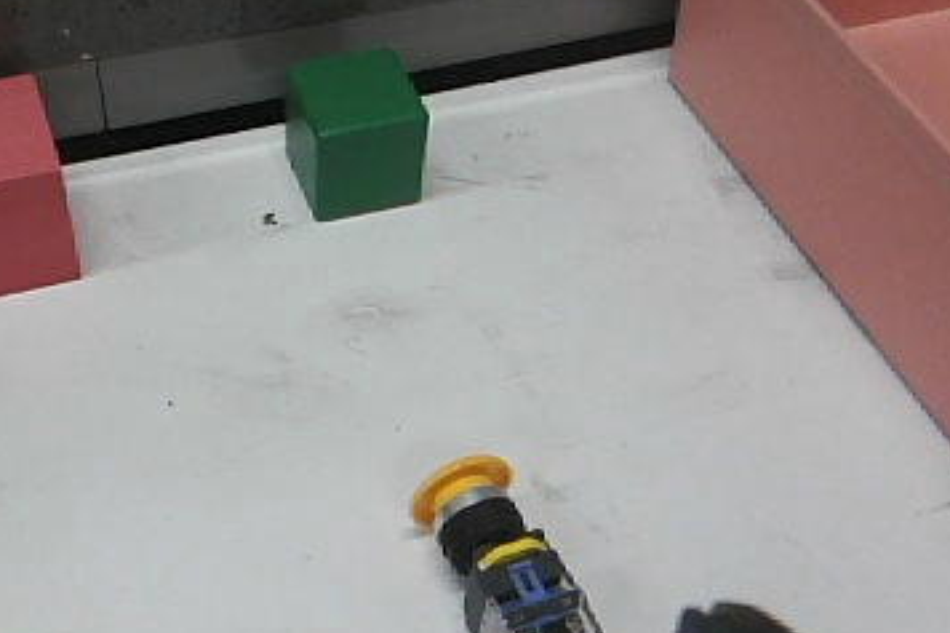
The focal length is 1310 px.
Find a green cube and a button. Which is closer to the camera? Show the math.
Green cube: at (353, 134), depth ≈ 52.4 cm
Button: at (508, 578), depth ≈ 40.6 cm
Comparison: 40.6 < 52.4
Closer: button
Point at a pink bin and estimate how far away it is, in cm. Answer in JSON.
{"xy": [932, 145], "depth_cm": 44.6}
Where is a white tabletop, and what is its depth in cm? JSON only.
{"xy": [225, 439], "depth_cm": 48.1}
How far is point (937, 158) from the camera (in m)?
0.44
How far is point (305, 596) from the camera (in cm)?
43.9
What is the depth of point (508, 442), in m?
0.48
